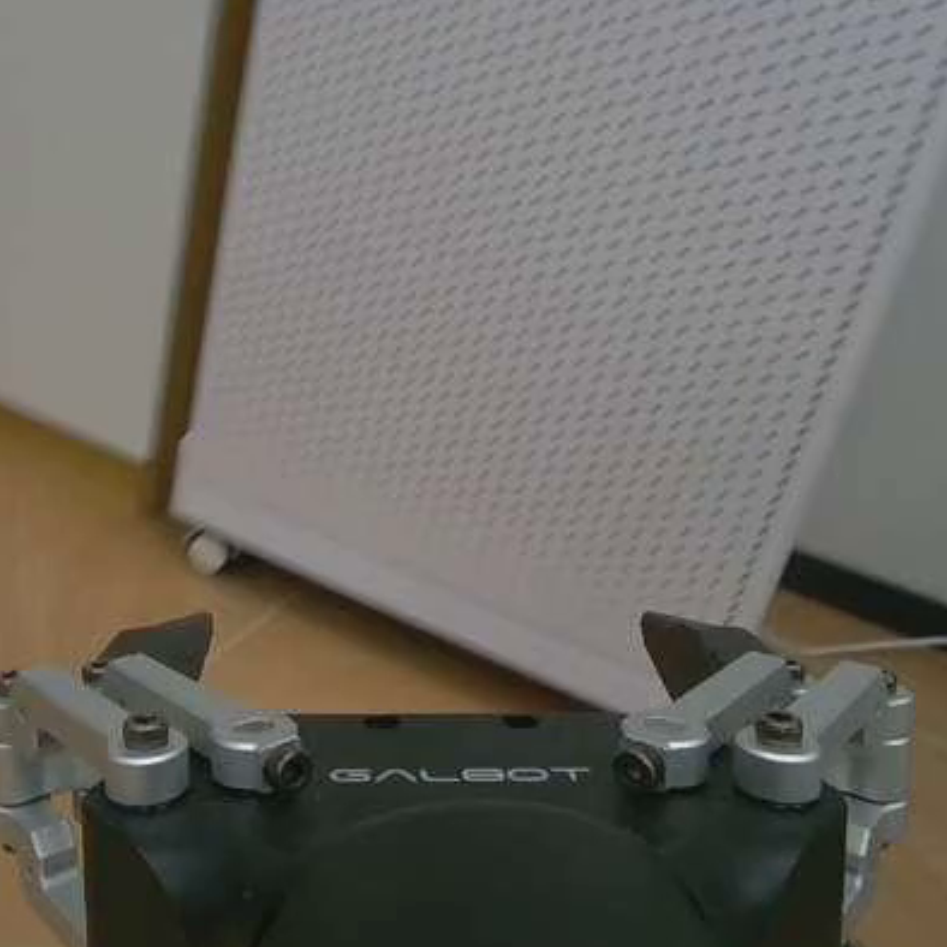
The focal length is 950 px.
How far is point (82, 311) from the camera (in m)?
1.010
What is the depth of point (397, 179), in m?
0.785
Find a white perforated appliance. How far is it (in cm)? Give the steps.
Position in the image: (604, 99)
Opposite edges: (255, 29), (890, 287)
Size in pixels = √((890 - 255)² + (287 - 29)²) = 685 px
Physical size ≈ 54.6 cm
Distance = focal length × physical size / size in pixels = 950 × 54.6 / 685 = 75.7 cm
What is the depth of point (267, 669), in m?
0.854
